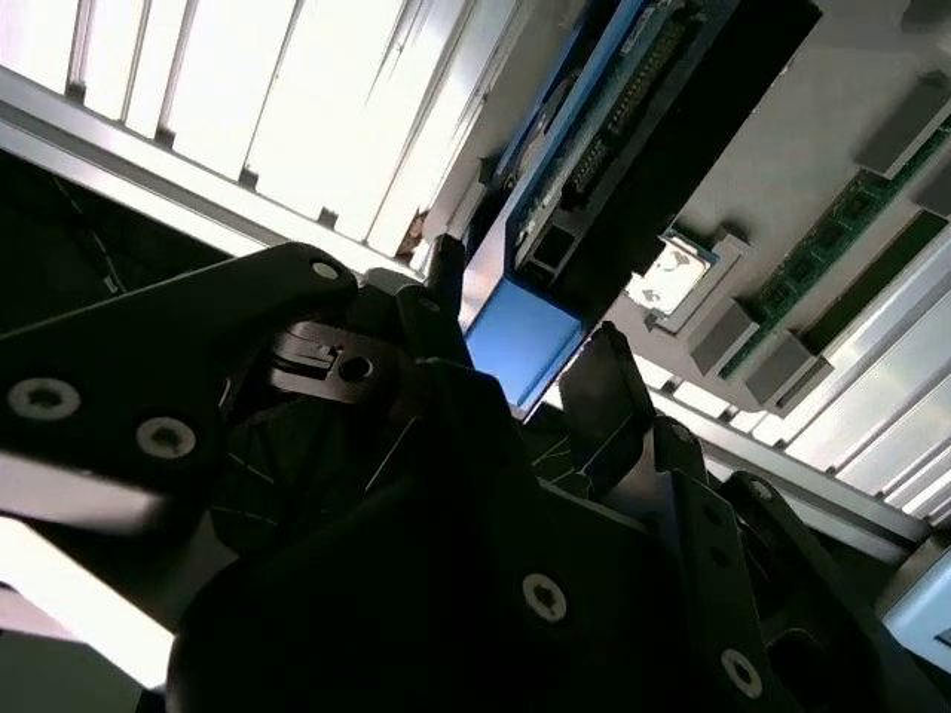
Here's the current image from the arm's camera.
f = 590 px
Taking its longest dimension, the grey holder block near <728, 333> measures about 3.3 cm.
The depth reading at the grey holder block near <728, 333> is 27.6 cm.
